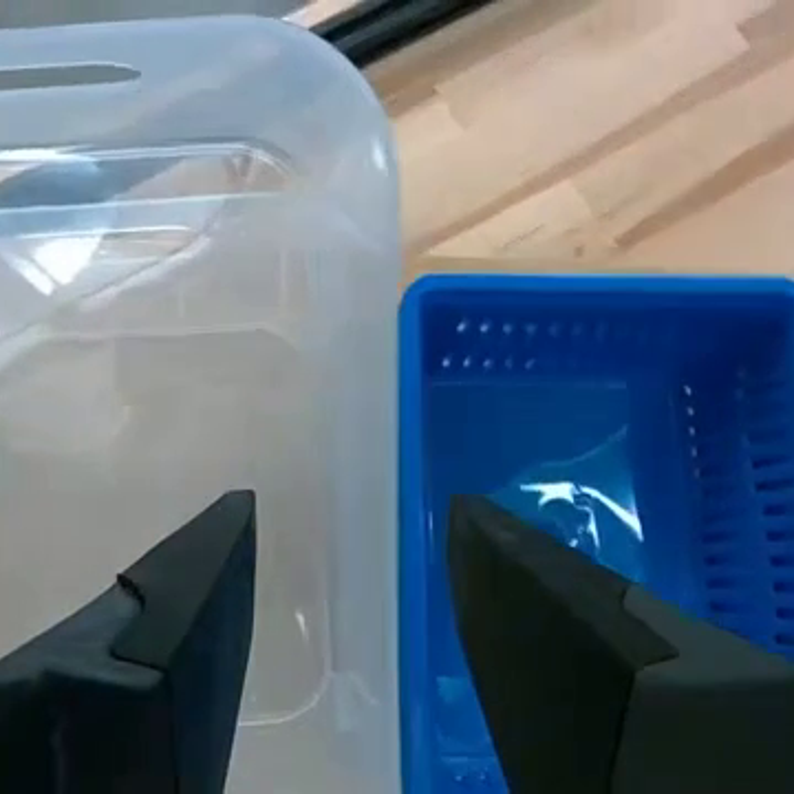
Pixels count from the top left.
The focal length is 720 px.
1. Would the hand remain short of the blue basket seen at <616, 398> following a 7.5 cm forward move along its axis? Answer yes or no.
yes
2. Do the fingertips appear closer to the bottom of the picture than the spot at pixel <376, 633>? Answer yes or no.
no
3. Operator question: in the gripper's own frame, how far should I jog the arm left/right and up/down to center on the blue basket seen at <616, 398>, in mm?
right: 105 mm; down: 31 mm
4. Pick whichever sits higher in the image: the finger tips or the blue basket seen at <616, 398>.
the blue basket seen at <616, 398>
